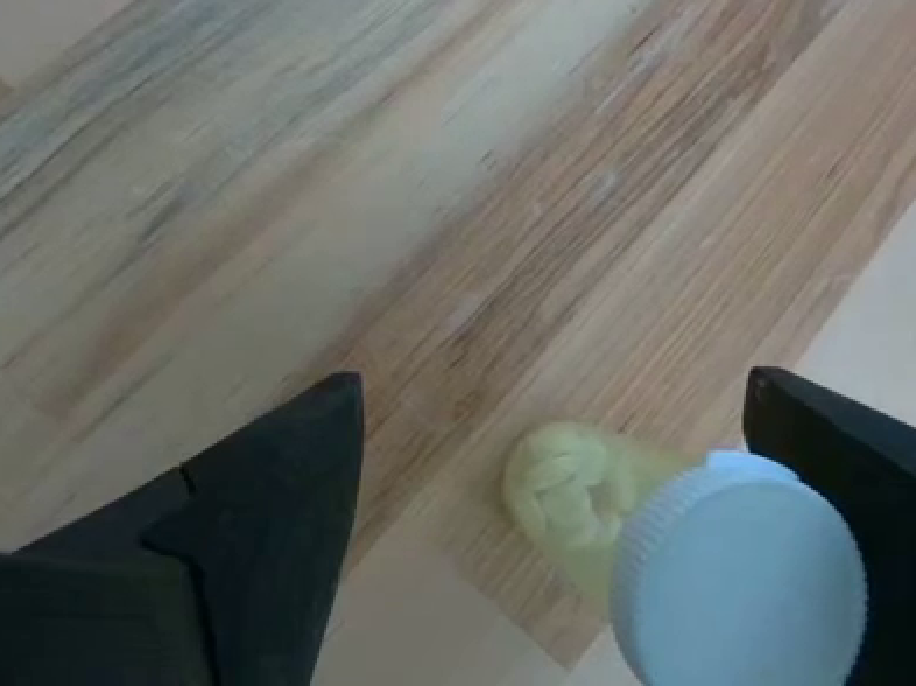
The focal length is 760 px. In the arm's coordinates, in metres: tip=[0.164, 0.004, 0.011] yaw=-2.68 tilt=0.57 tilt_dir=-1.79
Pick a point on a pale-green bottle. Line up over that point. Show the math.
Pale-green bottle: pixel (723, 561)
Where the gripper would land: (491, 394)
Error right in the picture ~ -0.008 m (as if seen from straight overhead; perspective puts the point's pixel right of the landing spot)
Error up in the picture ~ -0.009 m
Picture right, in the arm's axes = (cos(yaw), sin(yaw)) = (cos(-2.68), sin(-2.68)) = (-0.895, -0.445)
Picture up, in the arm's axes = (-sin(yaw), cos(yaw)) = (0.445, -0.895)
Move = error right * picture right + error up * picture up = -0.008 * (-0.895, -0.445) + (-0.009) * (0.445, -0.895) = (0.003, 0.012) m
New position = tip + move = (0.164, 0.004) + (0.003, 0.012) = (0.167, 0.016) m
Distance to move = sqrt(0.003**2 + 0.012**2) = 0.012 m
Lined up already (within 0.02 m)? 0.012 < 0.02, so yes
